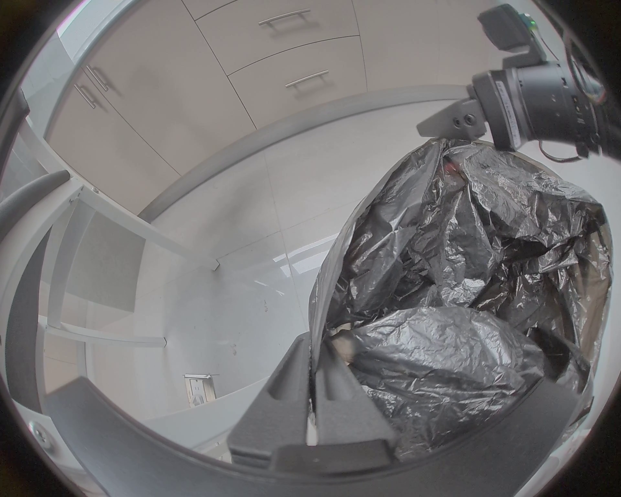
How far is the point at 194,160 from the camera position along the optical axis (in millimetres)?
537

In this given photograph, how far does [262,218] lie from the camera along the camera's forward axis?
48.1 centimetres

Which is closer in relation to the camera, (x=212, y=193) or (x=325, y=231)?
(x=325, y=231)

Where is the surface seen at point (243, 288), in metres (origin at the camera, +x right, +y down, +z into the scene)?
(-0.169, 0.099, 0.402)

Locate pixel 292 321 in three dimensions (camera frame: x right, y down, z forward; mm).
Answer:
(-39, 155, 340)

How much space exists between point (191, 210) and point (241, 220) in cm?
32.9

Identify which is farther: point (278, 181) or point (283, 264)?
point (278, 181)

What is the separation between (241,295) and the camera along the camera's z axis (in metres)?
0.396

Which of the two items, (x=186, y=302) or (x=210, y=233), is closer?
(x=186, y=302)

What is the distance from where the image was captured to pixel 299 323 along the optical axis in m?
0.335

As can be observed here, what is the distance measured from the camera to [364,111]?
596 mm

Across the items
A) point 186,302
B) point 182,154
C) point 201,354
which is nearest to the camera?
point 201,354

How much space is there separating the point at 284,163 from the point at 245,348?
59.4cm

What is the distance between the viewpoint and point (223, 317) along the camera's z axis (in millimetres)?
384

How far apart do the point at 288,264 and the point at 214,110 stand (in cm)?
57.1

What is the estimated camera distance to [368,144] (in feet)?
1.638

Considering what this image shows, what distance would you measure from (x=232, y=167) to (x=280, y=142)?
0.240 metres

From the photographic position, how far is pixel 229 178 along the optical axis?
2.062 feet

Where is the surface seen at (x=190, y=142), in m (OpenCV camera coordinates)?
(-0.441, -0.394, 0.472)

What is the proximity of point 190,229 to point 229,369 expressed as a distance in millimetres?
516

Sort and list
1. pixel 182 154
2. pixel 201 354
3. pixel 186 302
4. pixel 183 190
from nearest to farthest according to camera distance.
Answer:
pixel 201 354, pixel 186 302, pixel 182 154, pixel 183 190

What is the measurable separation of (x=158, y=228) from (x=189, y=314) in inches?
22.40

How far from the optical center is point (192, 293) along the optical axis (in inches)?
17.34
